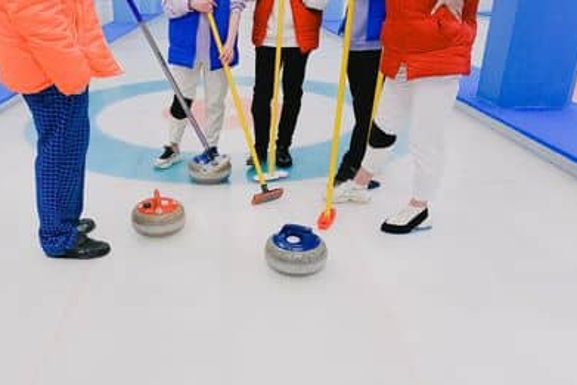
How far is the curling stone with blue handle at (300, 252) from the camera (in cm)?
181.7
